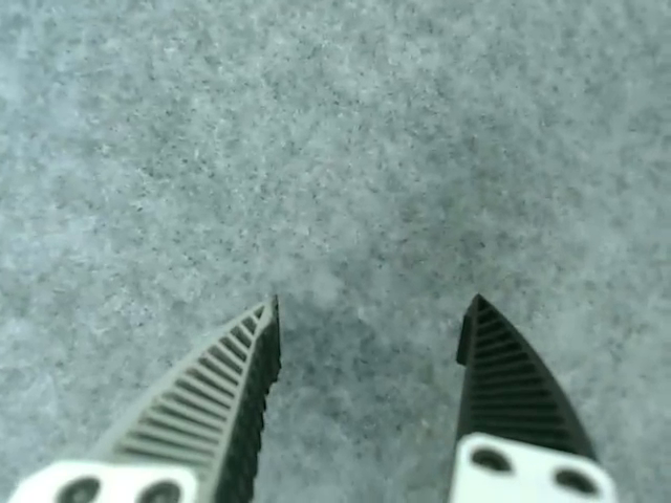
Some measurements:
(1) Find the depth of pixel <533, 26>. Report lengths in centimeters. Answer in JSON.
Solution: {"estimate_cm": 15.1}
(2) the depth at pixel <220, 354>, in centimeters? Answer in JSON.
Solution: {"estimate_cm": 10.4}
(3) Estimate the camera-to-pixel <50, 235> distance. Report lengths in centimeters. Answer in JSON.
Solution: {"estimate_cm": 12.7}
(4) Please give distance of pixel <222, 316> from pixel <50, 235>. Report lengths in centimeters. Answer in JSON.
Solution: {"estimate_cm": 5.0}
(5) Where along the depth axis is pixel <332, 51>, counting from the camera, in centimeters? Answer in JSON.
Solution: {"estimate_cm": 13.8}
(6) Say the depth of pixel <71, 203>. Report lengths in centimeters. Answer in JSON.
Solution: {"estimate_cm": 12.7}
